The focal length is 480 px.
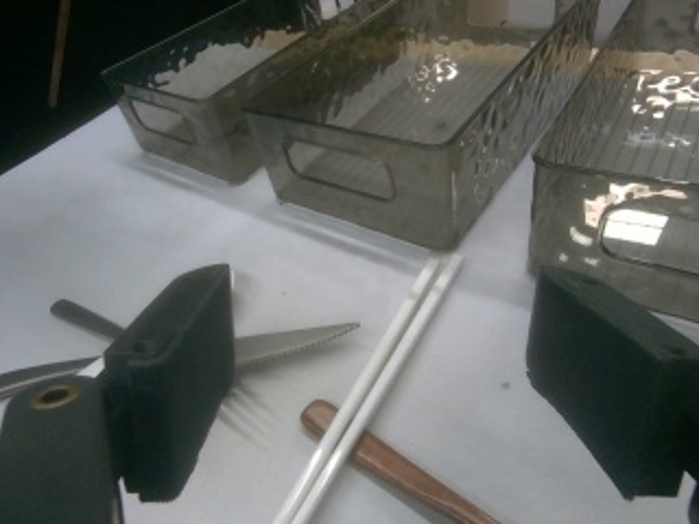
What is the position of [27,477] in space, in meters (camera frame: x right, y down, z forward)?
(-0.036, 0.024, 0.051)

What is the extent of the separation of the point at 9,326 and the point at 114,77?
0.756 ft

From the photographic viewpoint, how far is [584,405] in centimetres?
8.1

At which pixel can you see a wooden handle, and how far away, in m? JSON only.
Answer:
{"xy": [389, 463], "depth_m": 0.201}

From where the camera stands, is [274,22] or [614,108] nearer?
[614,108]

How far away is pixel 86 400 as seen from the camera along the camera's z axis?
65 millimetres

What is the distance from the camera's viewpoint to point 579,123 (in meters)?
0.278

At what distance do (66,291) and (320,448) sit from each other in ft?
0.767

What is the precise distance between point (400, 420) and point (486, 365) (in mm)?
50

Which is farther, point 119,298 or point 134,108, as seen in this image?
point 134,108

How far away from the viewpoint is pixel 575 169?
0.205m

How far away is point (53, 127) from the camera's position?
1.971ft

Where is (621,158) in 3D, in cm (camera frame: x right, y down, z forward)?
(18.3, -7.0, 32.3)

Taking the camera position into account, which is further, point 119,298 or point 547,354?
point 119,298

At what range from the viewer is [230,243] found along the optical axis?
33.7 centimetres

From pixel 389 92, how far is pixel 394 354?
28.6 centimetres

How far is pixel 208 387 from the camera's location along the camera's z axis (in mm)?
84

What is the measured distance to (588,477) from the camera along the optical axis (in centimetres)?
19.0
